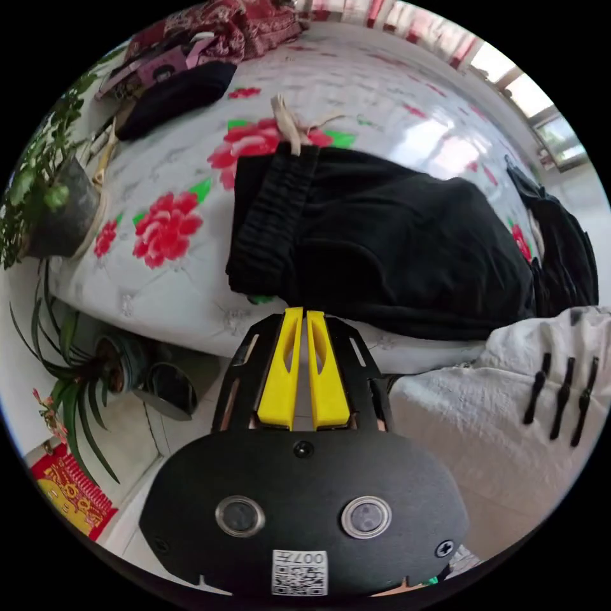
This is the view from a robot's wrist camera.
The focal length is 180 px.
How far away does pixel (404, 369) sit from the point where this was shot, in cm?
20.1 centimetres
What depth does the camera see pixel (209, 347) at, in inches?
7.0 inches
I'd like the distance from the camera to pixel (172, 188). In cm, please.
17.1 centimetres
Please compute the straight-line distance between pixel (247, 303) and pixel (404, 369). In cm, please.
20.3 centimetres
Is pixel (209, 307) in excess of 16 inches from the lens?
No
